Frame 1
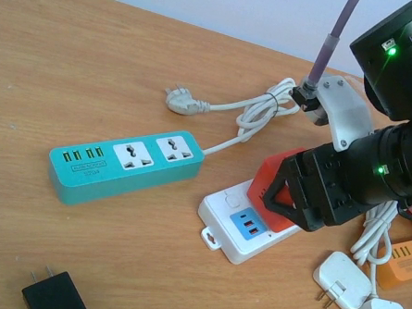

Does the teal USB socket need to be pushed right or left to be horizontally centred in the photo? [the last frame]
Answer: right
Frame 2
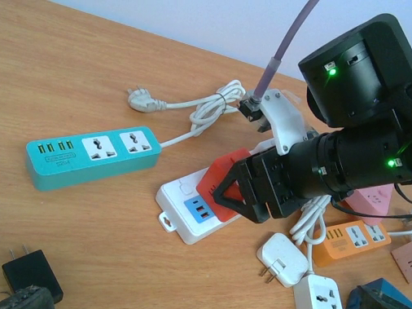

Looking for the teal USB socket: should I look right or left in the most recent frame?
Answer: left
